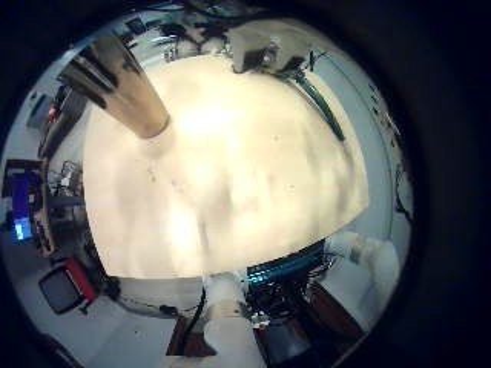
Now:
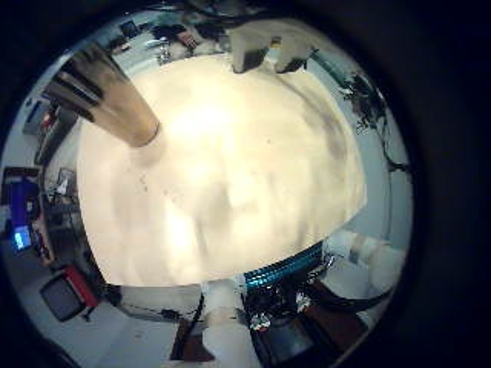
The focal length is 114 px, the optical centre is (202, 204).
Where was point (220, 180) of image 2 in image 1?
[225, 174]
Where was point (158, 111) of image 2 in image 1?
[168, 105]
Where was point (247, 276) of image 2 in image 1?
[249, 271]
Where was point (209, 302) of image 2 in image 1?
[211, 296]
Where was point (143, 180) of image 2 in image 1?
[151, 170]
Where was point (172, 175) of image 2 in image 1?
[180, 167]
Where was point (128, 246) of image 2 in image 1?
[131, 236]
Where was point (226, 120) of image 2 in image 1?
[234, 117]
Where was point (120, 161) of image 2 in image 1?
[128, 152]
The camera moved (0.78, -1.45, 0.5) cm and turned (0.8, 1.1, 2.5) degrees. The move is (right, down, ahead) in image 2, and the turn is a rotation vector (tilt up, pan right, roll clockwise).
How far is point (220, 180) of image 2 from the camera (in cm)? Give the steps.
In image 1: (225, 174)
Lens distortion: small
Corrected for the turn = (225, 174) rotated by (-0.8, -1.1, -2.5) degrees = (221, 175)
Shift in y = 175 - 180 = -5 px, too small to triangulate
Depth by eye ≈ 25.2 cm
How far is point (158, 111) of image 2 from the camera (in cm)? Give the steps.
In image 1: (168, 105)
Lens distortion: too large to triangulate
Depth by eye ≈ 24.9 cm
